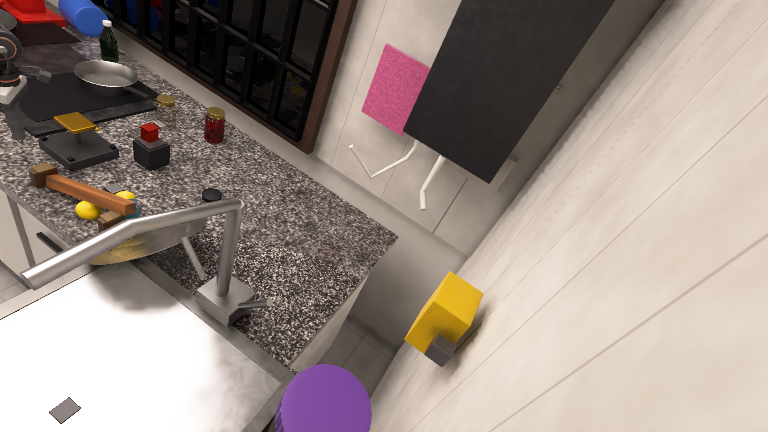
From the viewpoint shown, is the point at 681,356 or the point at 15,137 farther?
the point at 15,137

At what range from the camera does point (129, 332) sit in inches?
37.20

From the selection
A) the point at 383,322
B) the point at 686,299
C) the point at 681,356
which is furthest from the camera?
the point at 383,322

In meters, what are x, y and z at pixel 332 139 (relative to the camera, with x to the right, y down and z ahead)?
(-0.244, -0.362, 1.780)

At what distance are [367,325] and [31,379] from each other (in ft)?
5.537

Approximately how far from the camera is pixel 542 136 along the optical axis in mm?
1359

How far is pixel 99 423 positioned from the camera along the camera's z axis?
0.794 meters

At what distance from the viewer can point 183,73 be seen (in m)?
2.086

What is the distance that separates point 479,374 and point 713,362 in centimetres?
37.4

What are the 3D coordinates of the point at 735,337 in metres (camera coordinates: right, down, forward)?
(0.175, 0.061, 0.188)

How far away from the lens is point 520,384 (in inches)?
15.20

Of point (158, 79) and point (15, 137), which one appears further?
point (158, 79)

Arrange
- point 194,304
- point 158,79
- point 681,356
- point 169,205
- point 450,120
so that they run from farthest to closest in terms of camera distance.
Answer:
point 158,79
point 169,205
point 450,120
point 194,304
point 681,356

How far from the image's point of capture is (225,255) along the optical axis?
0.922 m

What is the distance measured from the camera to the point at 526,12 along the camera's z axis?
99.7cm

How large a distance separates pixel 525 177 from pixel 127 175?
1.459m

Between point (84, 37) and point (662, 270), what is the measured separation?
2511 millimetres

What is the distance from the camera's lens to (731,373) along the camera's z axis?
17.8cm

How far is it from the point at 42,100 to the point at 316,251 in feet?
3.881

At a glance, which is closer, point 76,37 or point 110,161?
point 110,161

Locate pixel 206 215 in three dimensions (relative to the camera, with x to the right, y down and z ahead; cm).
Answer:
(-35.0, -0.1, 74.2)

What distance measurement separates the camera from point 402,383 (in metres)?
1.216

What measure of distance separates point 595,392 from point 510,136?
993 mm
